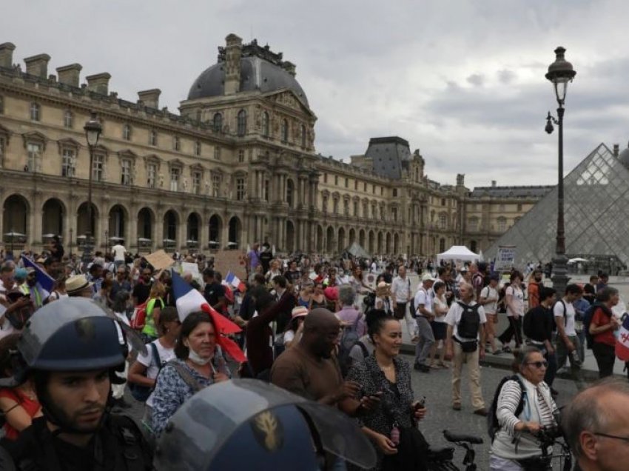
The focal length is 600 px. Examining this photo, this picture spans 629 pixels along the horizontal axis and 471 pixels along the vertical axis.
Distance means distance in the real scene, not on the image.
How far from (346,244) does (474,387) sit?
2519 inches

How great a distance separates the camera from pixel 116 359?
5.88 feet

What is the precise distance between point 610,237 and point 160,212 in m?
30.6

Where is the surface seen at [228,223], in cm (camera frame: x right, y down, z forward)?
(-744, -105, 5206)

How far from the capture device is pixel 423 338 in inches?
389

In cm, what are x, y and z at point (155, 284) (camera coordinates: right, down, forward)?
(-199, 61, 757)

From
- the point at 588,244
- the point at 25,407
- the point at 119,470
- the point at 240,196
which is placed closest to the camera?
the point at 119,470

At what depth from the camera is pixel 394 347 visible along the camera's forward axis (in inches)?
149

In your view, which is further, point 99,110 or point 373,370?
point 99,110

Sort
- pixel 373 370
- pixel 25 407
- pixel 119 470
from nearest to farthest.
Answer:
1. pixel 119 470
2. pixel 25 407
3. pixel 373 370

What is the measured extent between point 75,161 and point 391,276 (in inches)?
1143

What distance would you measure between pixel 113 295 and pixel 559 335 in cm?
721

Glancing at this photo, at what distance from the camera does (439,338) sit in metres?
10.5

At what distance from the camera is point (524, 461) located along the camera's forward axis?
3812mm

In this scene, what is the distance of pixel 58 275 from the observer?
9.39 meters

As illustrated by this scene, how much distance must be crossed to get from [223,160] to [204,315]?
170 ft

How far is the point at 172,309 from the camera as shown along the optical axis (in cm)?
488

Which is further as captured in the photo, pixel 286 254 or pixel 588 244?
pixel 286 254

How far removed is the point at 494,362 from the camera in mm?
10492

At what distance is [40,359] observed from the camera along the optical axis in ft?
5.64

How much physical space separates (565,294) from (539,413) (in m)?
5.13

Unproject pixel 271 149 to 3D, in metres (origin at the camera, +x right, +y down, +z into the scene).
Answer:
(-3.95, -7.94, 56.00)
